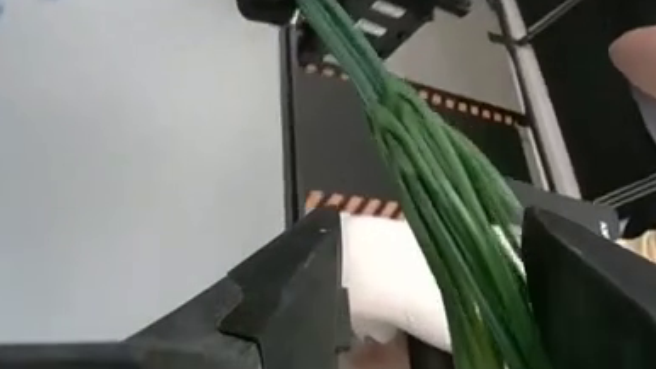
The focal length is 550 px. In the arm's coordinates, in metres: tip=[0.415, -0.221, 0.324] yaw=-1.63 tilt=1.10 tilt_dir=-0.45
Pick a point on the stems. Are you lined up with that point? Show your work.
Stems: at (427, 182)
Spot straight below the gripper: (433, 234)
Error right in the image ≈ -0.009 m
Error up in the image ≈ 0.004 m
Image right, in the arm's axes = (cos(yaw), sin(yaw)) = (cos(-1.63), sin(-1.63)) = (-0.059, -0.998)
Image up, in the arm's axes = (-sin(yaw), cos(yaw)) = (0.998, -0.059)
Move = error right × image right + error up × image up = -0.009 × (-0.059, -0.998) + 0.004 × (0.998, -0.059) = (0.005, 0.009) m
Target = tip + move = (0.415, -0.221) + (0.005, 0.009) = (0.420, -0.212) m
Length of the move = √(0.005² + 0.009²) = 0.010 m
Lined up (within 0.02 m)? 0.010 < 0.02, so yes
